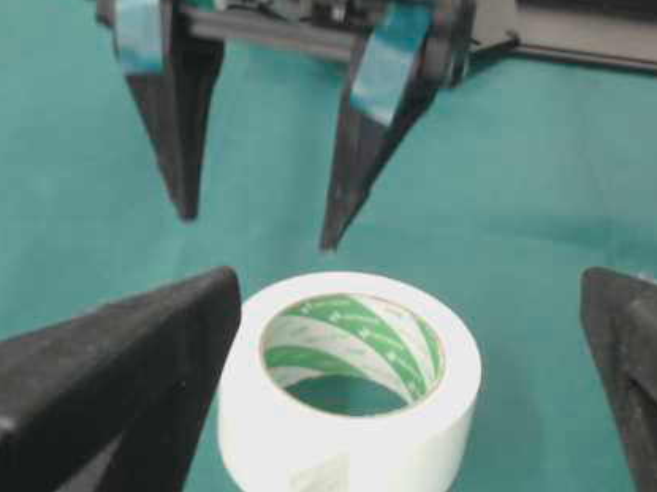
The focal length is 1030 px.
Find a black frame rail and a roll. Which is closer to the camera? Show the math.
Black frame rail: at (648, 11), depth ≈ 93.5 cm
Roll: at (396, 448), depth ≈ 39.0 cm
Depths: 39.0 < 93.5
Closer to the camera: roll
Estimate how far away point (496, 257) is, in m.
0.583
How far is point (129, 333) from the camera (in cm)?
11.7
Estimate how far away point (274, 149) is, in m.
0.649
